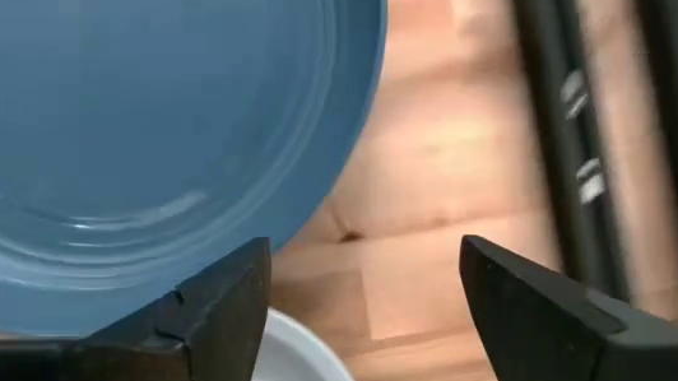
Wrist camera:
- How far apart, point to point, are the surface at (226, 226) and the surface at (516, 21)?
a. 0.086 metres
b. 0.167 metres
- b
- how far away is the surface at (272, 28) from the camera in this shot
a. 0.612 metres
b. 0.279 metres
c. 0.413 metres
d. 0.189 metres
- d
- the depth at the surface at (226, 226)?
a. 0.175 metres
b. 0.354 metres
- a
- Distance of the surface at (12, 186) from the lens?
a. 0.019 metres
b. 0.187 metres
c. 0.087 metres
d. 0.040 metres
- b
